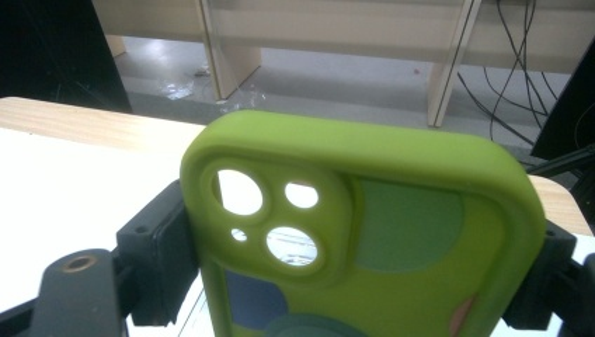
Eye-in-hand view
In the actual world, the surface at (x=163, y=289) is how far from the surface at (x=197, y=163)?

The distance is about 0.031 m.

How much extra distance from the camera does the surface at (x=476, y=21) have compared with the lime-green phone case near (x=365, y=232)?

1.139 m more distance.

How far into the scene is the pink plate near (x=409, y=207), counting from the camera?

There isn't a pink plate in this view.

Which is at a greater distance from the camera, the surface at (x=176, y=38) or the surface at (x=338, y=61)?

The farther one is the surface at (x=338, y=61).

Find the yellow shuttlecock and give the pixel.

I can't tell, because I don't see any yellow shuttlecock.

